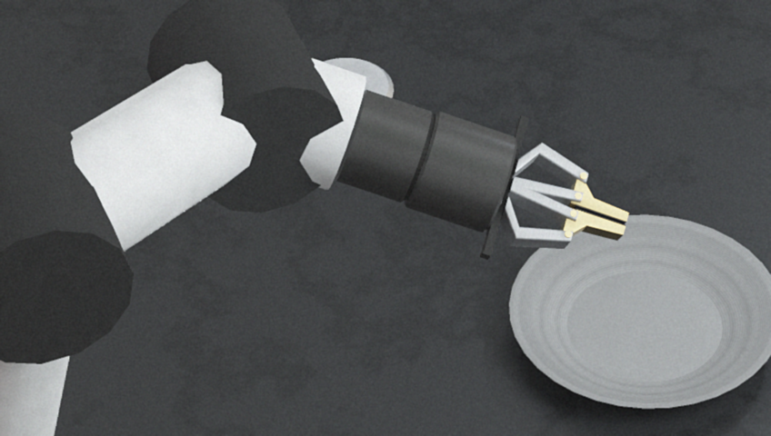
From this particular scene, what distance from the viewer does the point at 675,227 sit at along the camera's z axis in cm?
193.7

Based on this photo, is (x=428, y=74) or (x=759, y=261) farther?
(x=428, y=74)

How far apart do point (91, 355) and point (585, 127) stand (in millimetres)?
470

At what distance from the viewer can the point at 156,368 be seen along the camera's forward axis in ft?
6.15

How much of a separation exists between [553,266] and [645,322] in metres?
0.09

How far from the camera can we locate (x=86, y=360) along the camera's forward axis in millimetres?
1885

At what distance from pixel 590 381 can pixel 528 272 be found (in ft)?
0.39

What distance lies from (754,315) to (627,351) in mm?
102

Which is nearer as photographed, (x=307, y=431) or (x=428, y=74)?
(x=307, y=431)

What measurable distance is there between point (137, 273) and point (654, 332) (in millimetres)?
415

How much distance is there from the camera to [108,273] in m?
1.40

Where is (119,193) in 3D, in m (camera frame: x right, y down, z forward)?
(-0.158, -0.015, 1.443)

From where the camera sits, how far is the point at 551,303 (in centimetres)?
189.6

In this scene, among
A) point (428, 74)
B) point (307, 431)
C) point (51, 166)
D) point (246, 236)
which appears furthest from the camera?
point (428, 74)

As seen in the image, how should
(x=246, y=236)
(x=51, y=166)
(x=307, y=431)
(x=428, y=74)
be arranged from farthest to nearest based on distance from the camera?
(x=428, y=74) → (x=246, y=236) → (x=307, y=431) → (x=51, y=166)

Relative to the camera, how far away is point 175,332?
1.90 m

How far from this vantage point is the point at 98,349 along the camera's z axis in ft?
6.21

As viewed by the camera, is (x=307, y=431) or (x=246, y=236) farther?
(x=246, y=236)

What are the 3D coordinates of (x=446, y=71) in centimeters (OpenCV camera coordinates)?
(5.4, -12.8, 212.4)

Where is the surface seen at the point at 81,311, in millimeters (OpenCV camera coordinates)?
(-176, 54, 1412)

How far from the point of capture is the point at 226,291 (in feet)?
6.35

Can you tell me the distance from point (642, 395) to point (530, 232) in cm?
27.5

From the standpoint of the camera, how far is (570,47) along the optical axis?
214.0cm
